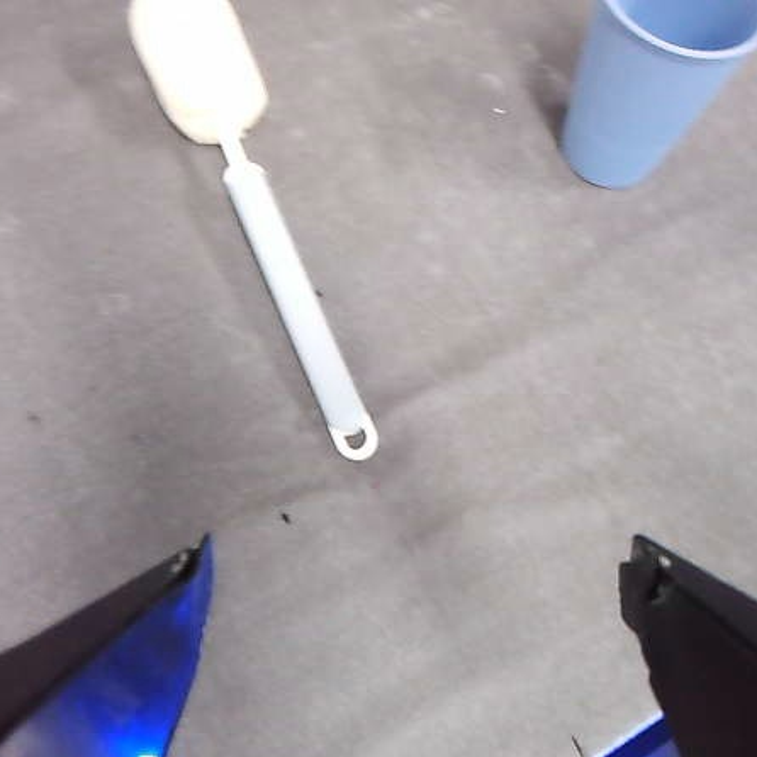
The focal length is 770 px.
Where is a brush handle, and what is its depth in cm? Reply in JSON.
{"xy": [348, 420], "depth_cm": 36.1}
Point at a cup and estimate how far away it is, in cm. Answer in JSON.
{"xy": [657, 58], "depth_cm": 35.7}
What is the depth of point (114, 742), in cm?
9.7
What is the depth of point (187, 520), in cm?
33.9
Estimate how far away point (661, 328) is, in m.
0.416
